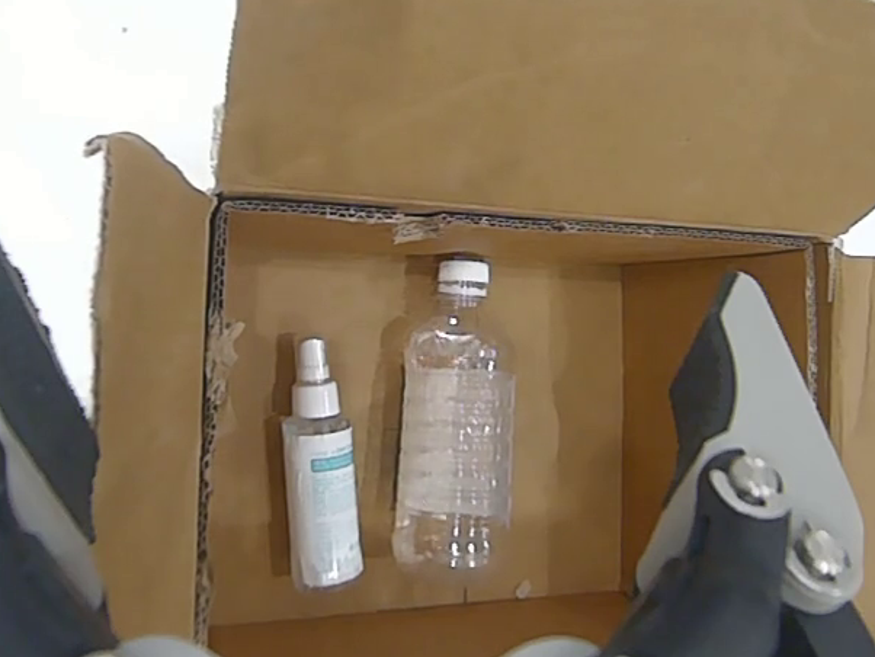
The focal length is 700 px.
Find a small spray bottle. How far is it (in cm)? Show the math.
Position in the image: (320, 444)
Endpoints: (309, 337), (329, 586)
Span in pixels = √((329 - 309)² + (586 - 337)²) = 250 px
True span ≈ 13.6 cm
Depth = focal length · true span / span in pixels = 700 · 13.6 / 250 = 38.1 cm
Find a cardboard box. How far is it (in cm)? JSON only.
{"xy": [624, 124], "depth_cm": 25.4}
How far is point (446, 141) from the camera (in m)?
0.251
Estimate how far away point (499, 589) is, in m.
0.440
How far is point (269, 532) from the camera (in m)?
0.405
